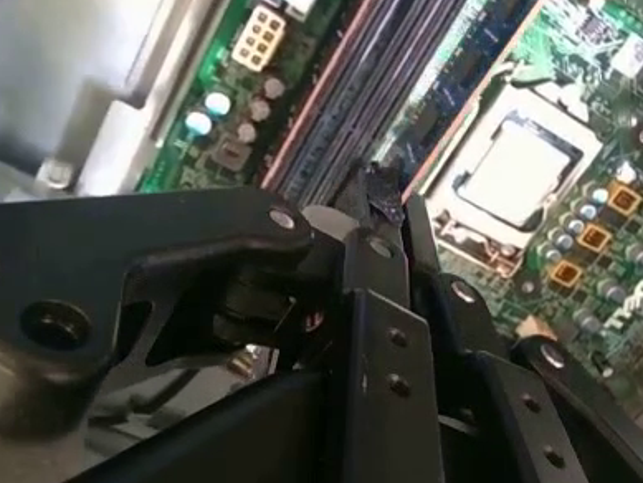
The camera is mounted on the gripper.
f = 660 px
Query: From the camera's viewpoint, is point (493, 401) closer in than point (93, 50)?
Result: yes
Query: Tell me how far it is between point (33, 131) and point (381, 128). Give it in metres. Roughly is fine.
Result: roughly 0.13 m
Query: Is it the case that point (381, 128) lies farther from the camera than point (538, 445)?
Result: yes
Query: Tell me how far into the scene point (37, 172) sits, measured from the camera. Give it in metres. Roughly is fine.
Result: roughly 0.24 m
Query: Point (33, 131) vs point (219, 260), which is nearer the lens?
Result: point (219, 260)
